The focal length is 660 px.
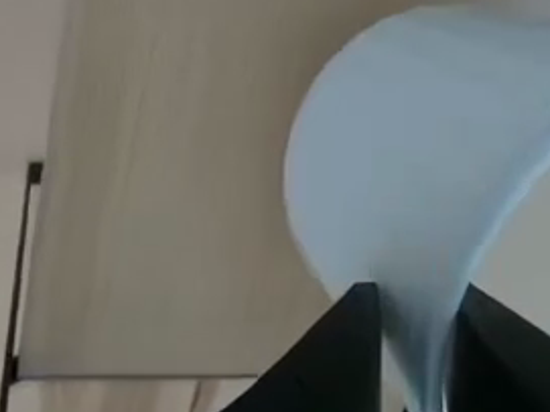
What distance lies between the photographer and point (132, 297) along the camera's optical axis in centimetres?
17.9

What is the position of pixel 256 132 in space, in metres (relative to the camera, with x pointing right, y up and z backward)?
(-0.004, 0.019, -0.173)

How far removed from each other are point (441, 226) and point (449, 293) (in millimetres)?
10

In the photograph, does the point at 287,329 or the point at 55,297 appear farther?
the point at 287,329

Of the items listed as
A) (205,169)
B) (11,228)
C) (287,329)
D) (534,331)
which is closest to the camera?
(534,331)

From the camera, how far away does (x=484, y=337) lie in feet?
0.265

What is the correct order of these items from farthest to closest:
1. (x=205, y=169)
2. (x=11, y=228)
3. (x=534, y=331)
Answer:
(x=11, y=228) > (x=205, y=169) > (x=534, y=331)

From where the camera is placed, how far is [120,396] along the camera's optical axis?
1.181ft

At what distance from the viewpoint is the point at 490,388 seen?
0.077 metres

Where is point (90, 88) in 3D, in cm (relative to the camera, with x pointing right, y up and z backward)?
(-4.2, 2.7, -15.7)

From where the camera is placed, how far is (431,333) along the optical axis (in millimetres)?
89

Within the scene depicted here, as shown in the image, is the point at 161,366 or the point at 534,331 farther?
the point at 161,366

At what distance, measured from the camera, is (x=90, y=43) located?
154mm

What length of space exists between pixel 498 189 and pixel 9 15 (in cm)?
25.1

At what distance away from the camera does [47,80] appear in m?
0.293

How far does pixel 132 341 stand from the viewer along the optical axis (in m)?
0.183

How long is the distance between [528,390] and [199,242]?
0.122 meters

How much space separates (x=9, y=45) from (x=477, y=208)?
0.249m

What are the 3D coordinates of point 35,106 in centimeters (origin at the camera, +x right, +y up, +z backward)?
(-10.2, 4.3, -29.5)

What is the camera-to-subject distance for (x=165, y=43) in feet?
0.521

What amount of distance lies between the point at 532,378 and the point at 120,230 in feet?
0.404

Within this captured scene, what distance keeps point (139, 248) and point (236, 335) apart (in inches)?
1.57
